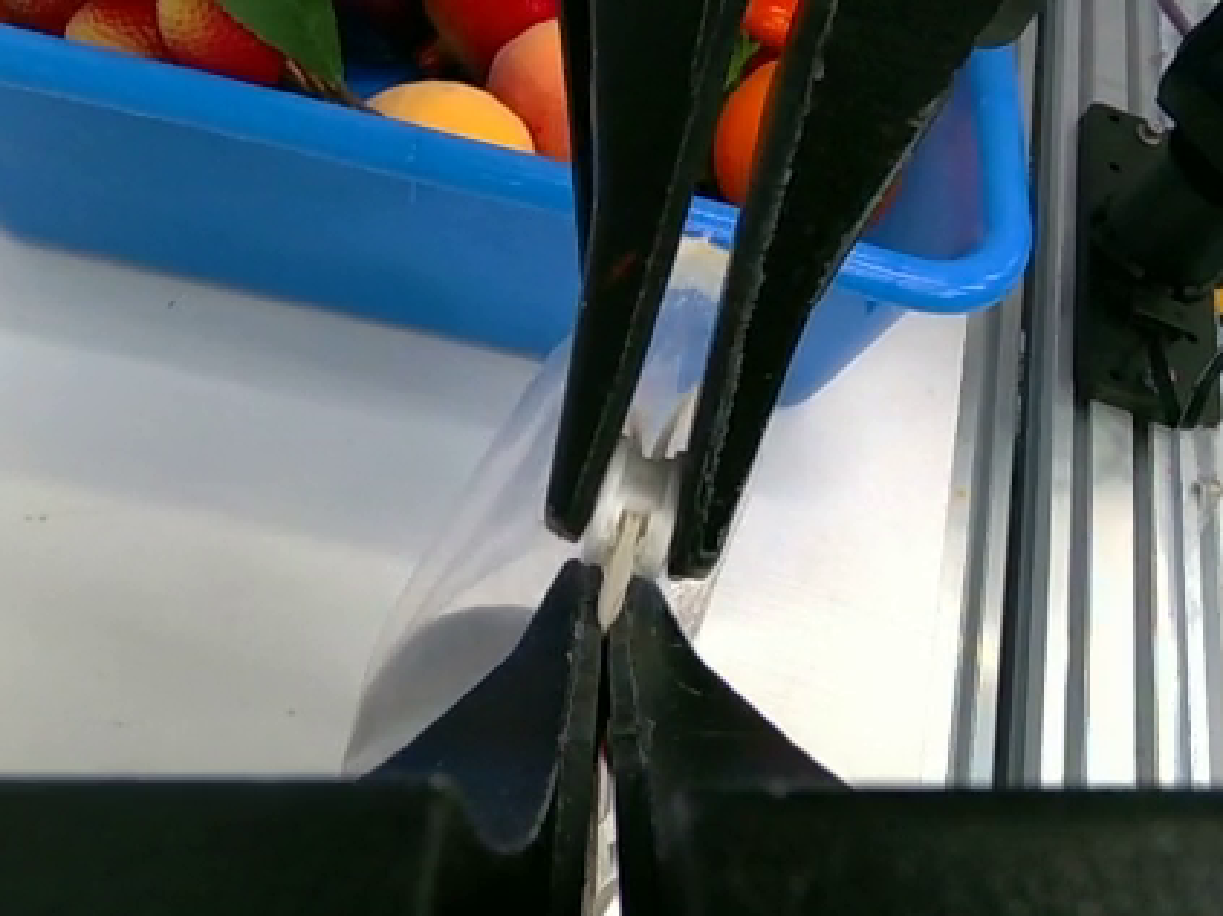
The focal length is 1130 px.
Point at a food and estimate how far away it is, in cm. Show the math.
Pixel: (466, 105)
Edges: (385, 90), (525, 125)
Span in pixels = √((525 - 385)² + (125 - 90)²) = 144 px
Actual span ≈ 5.1 cm
Depth = focal length · actual span / span in pixels = 1130 · 5.1 / 144 = 40.0 cm
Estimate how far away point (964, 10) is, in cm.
9.6
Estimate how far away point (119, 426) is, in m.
0.394
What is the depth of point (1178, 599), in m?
0.466
